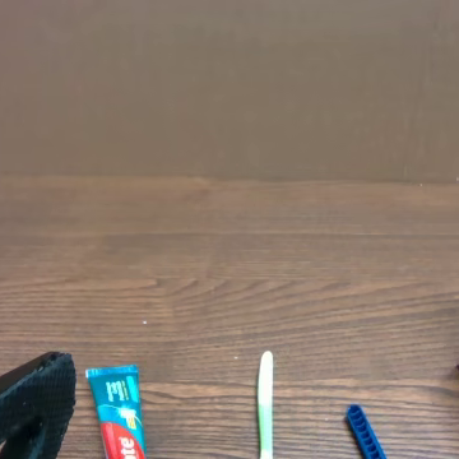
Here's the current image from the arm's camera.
To shove the toothpaste toward the middle of the image, which side of it do you press on, right or left?
A: right B: left
B

To protect a centred gripper from the toothpaste, on which side should a bumper pad go, right or left?
A: right B: left
B

